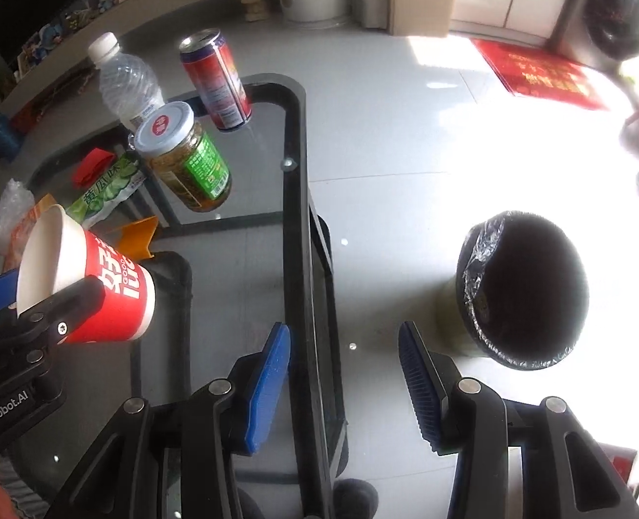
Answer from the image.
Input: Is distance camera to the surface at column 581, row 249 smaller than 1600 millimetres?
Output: Yes.
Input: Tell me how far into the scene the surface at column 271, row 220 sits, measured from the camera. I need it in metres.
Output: Close to 0.305 metres.
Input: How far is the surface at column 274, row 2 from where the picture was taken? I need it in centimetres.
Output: The camera is 122.3 centimetres from the surface at column 274, row 2.
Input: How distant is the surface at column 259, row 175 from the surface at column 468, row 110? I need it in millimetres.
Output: 924 millimetres or so.
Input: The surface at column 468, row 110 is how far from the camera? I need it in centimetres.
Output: The depth is 88.2 centimetres.
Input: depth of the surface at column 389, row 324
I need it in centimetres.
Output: 68.0 centimetres, roughly.
